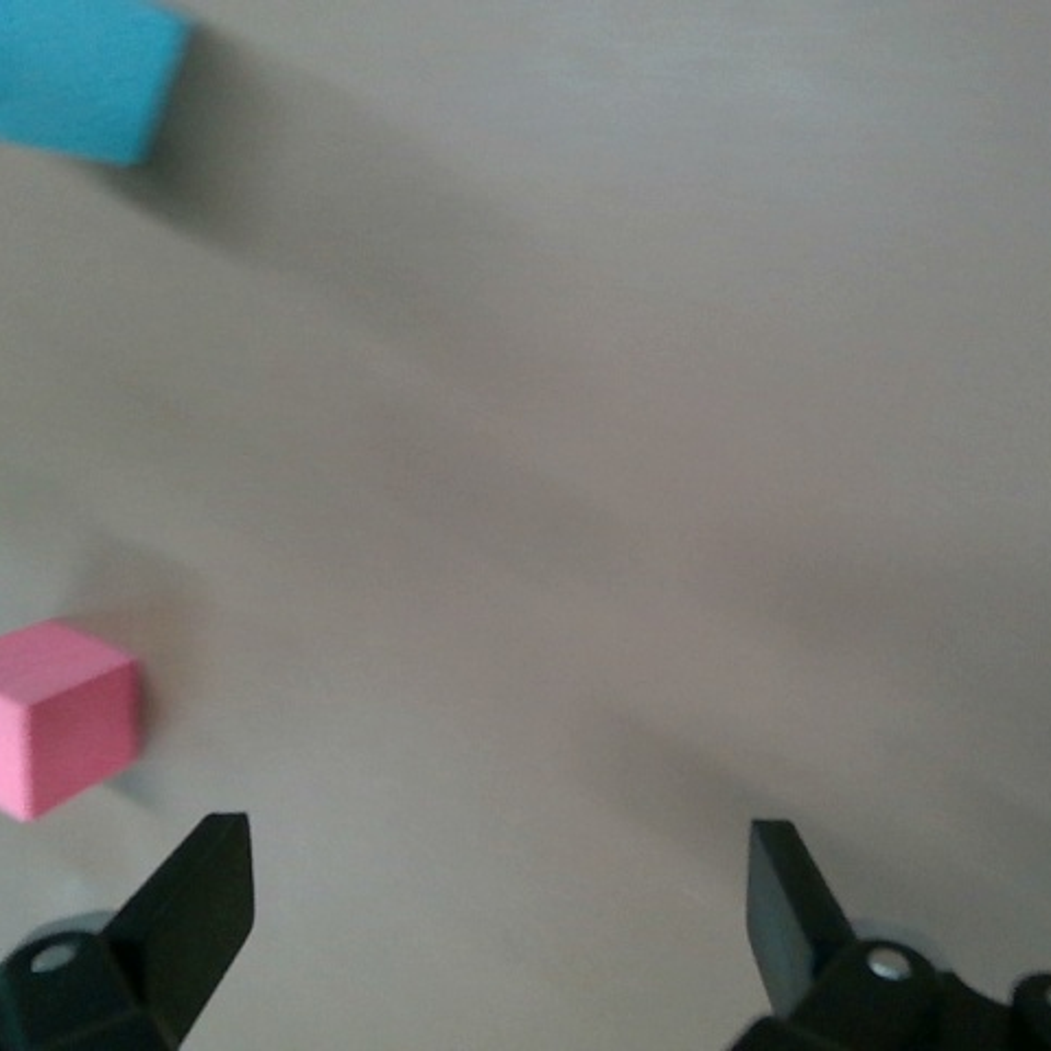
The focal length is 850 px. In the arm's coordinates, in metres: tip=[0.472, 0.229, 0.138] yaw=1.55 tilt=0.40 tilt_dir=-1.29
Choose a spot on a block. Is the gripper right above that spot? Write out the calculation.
Block: pixel (36, 706)
Where the gripper would land: (684, 611)
Error right in the image ≈ -0.261 m
Error up in the image ≈ -0.055 m
Image right, in the arm's axes = (cos(yaw), sin(yaw)) = (cos(1.55), sin(1.55)) = (0.021, 1.000)
Image up, in the arm's axes = (-sin(yaw), cos(yaw)) = (-1.000, 0.021)
Move = error right × image right + error up × image up = -0.261 × (0.021, 1.000) + (-0.055) × (-1.000, 0.021) = (0.050, -0.262) m
Target = tip + move = (0.472, 0.229) + (0.050, -0.262) = (0.522, -0.033) m
Distance to move = √(0.050² + (-0.262)²) = 0.267 m
Lined up (within 0.02 m)? 0.267 ≥ 0.02, so no
